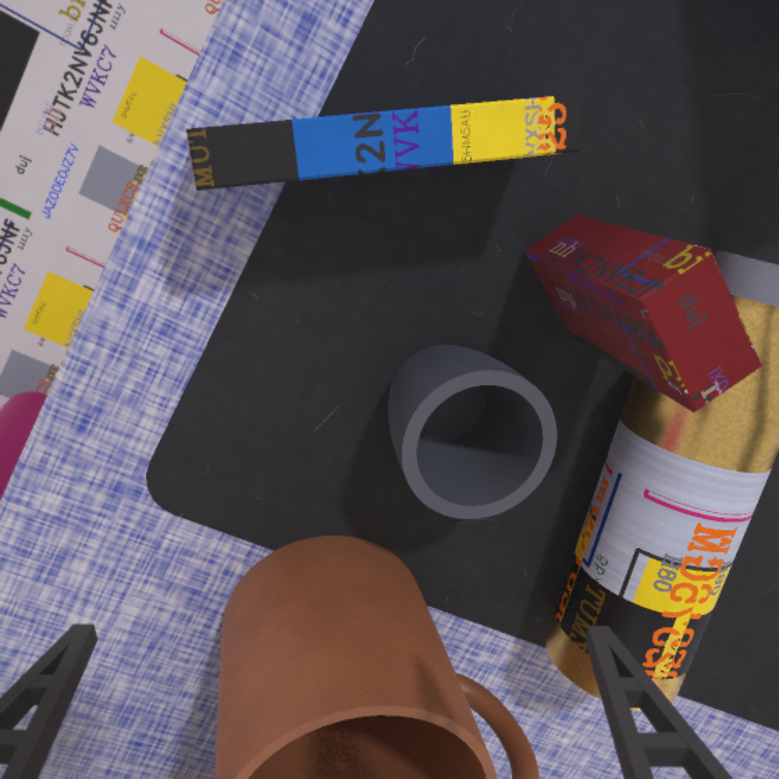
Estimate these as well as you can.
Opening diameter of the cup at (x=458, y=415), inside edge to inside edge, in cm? 4.3 centimetres.
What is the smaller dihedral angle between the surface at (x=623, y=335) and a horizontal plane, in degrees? 90 deg.
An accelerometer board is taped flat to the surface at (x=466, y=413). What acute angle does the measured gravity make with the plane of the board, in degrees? 90 deg.
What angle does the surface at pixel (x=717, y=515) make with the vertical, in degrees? 85 deg.
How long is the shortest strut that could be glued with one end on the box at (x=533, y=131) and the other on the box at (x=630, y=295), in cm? 3.2 centimetres.
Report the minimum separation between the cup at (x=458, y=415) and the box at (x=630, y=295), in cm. 2.8 centimetres.
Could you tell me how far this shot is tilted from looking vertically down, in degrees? 23 deg.
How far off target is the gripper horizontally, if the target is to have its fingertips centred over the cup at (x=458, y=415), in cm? 5.7 centimetres.
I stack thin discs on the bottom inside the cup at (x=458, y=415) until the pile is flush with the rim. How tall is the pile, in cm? 4.4 centimetres.
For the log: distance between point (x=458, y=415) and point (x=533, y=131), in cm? 11.2 centimetres.
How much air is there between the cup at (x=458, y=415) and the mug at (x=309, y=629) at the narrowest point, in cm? 4.0 centimetres.
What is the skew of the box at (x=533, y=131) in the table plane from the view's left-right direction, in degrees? 5 deg.
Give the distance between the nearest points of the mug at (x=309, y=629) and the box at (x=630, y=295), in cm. 11.2 centimetres.
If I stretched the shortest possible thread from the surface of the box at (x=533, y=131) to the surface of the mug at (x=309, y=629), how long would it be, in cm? 13.9 centimetres.
